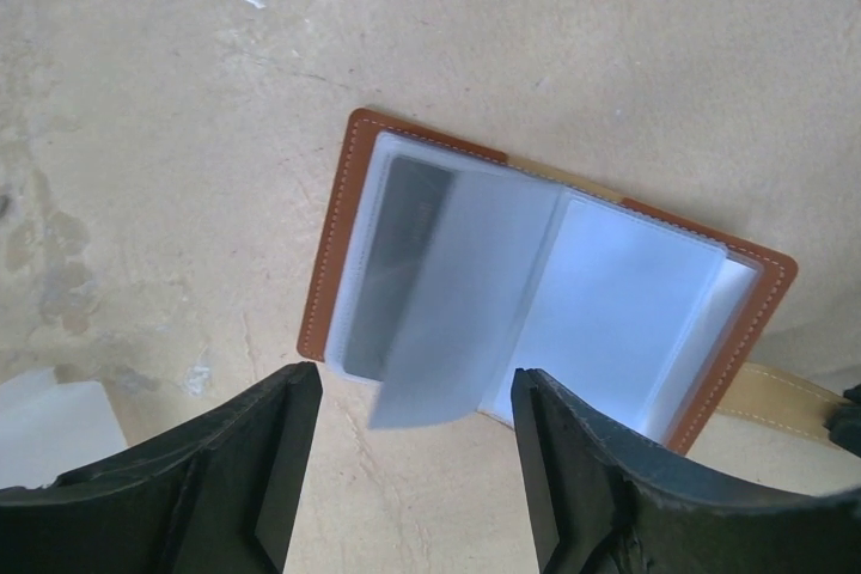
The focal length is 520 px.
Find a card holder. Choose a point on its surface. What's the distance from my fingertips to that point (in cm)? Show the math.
Where the fingertips would meet: pixel (414, 376), depth ≈ 14.8 cm
Card holder: pixel (499, 269), depth ≈ 17.5 cm
Forward = object depth - fingertip depth = 17.5 - 14.8 = 2.7 cm
Right of the fingertips ≈ 2.7 cm
Down from the fingertips ≈ -3.2 cm
Distance = √(forward² + right² + down²) = √(2.7² + 2.7² + (-3.2)²) = 5.0 cm
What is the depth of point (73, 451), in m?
0.224
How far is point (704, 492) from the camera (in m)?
0.064
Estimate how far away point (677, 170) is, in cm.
17.8
